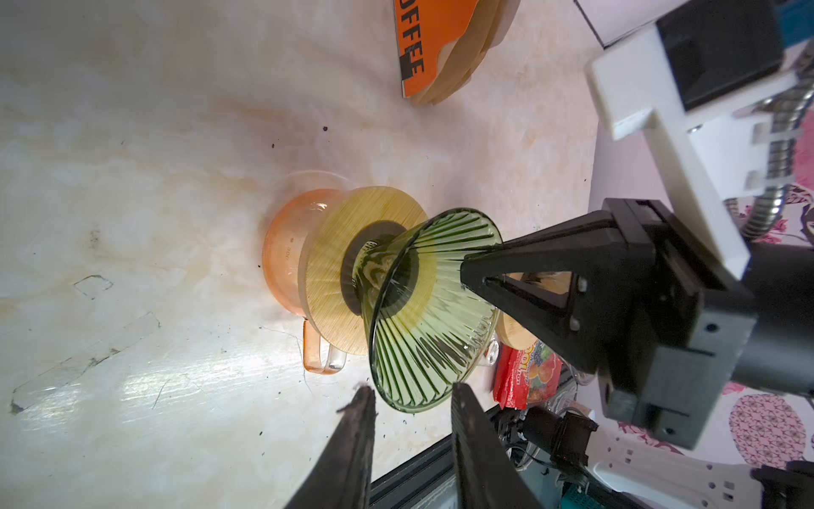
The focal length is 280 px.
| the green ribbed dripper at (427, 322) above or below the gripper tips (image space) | above |
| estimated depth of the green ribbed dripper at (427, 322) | 7 inches |
